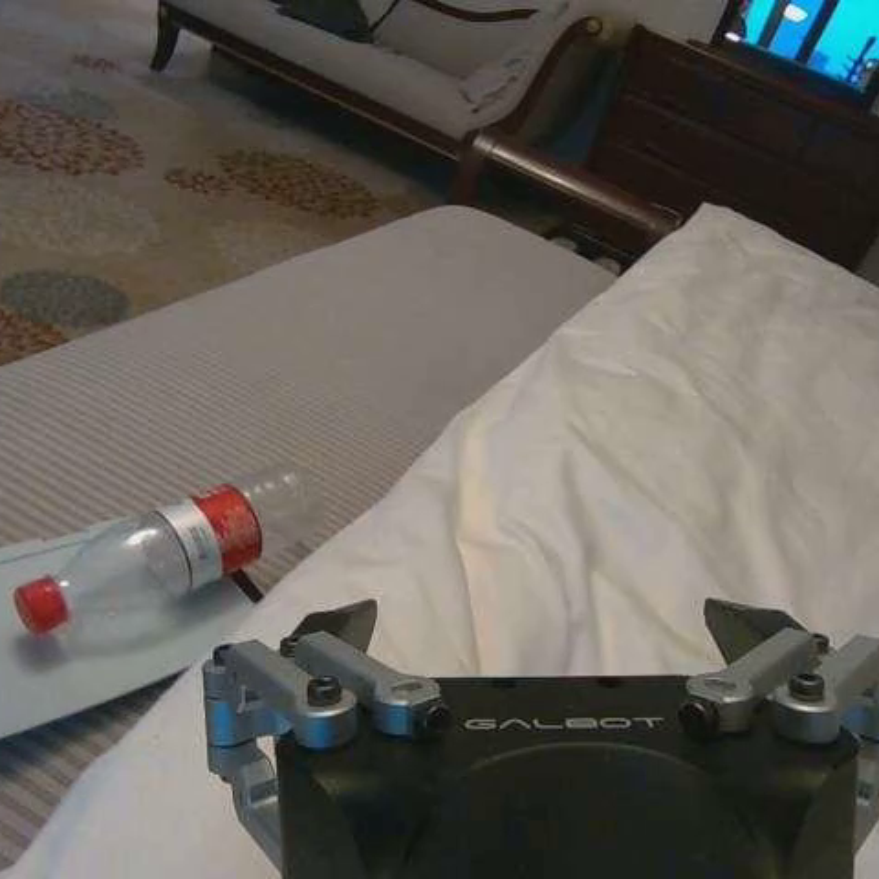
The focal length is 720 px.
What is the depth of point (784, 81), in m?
2.571
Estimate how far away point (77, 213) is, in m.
1.848
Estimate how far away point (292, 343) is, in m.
0.857
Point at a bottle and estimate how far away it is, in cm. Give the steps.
Pixel: (152, 559)
Edge pixels: (16, 610), (315, 498)
Apparent span = sqrt((315 - 16)^2 + (610 - 498)^2) = 319 px
Real span ≈ 20.7 cm
Distance from the camera = focal length * real span / apparent span = 720 * 20.7 / 319 = 46.7 cm
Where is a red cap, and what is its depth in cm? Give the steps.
Pixel: (43, 605)
Edge pixels: (31, 580), (50, 628)
Apparent span = sqrt((50 - 31)^2 + (628 - 580)^2) = 52 px
Real span ≈ 3.1 cm
Distance from the camera = focal length * real span / apparent span = 720 * 3.1 / 52 = 42.9 cm
